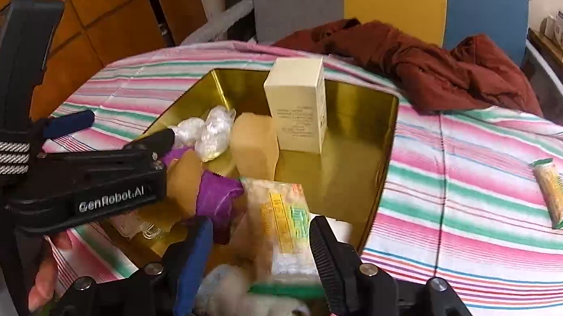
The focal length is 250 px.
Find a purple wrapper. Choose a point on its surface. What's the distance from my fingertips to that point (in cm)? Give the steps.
Where the fingertips would meet: at (262, 223), depth: about 12.9 cm
Purple wrapper: at (217, 190), depth: about 23.3 cm
Forward = object depth - fingertip depth = 23.3 - 12.9 = 10.4 cm
Right of the fingertips: about -4.2 cm
Down from the fingertips: about -0.2 cm
Straight-line distance = sqrt(forward^2 + right^2 + down^2) = sqrt(10.4^2 + (-4.2)^2 + (-0.2)^2) = 11.2 cm
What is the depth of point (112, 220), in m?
0.219
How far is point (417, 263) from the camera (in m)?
0.176
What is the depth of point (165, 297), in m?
0.068
